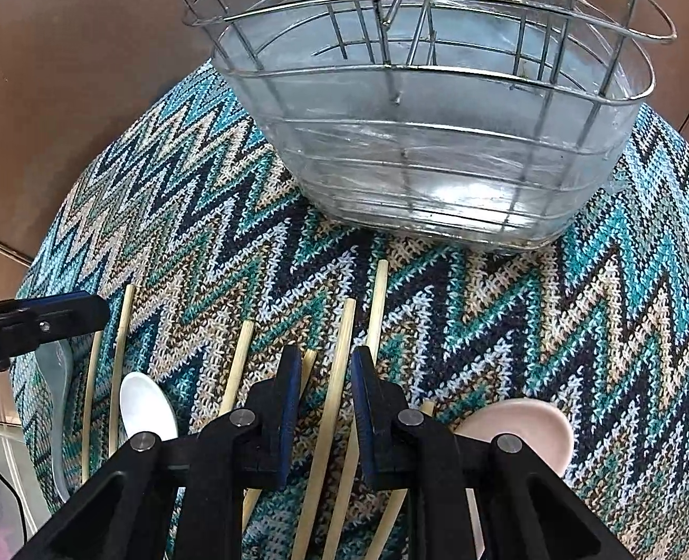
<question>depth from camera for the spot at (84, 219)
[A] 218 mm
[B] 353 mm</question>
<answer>A</answer>
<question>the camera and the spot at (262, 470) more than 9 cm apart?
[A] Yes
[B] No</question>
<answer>B</answer>
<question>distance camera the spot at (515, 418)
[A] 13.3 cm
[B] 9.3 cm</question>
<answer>B</answer>
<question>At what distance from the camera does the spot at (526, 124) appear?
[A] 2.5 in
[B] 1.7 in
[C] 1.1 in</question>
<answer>A</answer>
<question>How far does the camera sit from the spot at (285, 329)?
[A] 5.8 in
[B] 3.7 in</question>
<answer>A</answer>
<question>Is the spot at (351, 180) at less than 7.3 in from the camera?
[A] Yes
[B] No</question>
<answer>A</answer>
